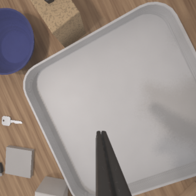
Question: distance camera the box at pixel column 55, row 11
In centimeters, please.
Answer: 18.1 cm.

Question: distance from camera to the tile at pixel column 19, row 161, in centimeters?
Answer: 25.8 cm.

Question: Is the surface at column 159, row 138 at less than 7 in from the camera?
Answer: No.

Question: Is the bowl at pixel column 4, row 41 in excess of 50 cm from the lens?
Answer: No.

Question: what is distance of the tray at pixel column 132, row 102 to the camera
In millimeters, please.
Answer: 253 mm.

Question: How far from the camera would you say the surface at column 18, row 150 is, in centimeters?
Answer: 25.7 cm.

